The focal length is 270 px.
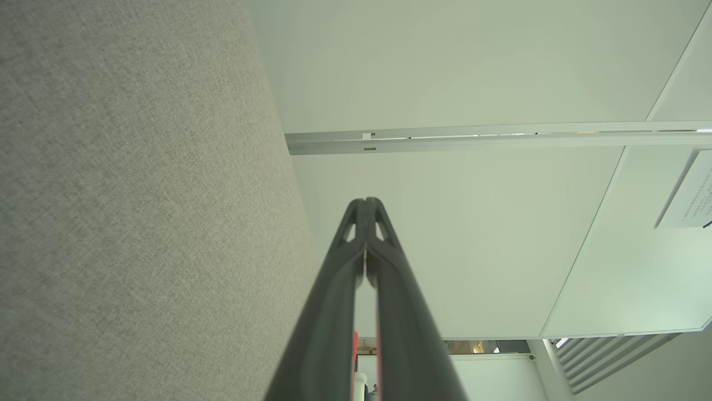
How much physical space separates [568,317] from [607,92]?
90.3cm

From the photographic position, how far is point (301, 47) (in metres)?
0.62

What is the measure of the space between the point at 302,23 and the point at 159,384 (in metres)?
0.66

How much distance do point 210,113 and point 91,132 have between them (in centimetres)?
10.0

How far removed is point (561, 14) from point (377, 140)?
1.556ft

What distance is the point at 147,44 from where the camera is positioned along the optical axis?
0.536 ft

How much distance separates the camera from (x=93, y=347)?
132mm

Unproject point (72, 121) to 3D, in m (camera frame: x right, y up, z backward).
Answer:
(-0.134, 0.034, -0.122)

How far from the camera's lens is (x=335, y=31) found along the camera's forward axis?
601 millimetres

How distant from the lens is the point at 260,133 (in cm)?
32.2

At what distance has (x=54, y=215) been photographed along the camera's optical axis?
0.12m

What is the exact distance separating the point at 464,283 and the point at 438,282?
0.315ft

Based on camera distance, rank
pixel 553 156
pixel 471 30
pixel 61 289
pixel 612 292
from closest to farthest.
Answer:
pixel 61 289, pixel 471 30, pixel 553 156, pixel 612 292

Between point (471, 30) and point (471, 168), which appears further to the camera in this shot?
point (471, 168)

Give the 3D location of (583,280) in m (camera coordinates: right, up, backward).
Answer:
(0.828, -0.322, -0.953)

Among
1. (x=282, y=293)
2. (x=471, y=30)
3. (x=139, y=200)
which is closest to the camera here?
(x=139, y=200)

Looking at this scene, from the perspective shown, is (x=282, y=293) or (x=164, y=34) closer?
(x=164, y=34)

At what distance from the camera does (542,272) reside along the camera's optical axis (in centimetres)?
95.0

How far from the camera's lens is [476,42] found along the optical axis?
574 millimetres

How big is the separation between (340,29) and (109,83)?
559 millimetres

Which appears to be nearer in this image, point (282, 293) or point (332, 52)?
point (282, 293)

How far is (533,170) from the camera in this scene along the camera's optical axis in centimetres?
74.2

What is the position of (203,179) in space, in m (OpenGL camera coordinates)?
(-0.120, 0.010, -0.214)
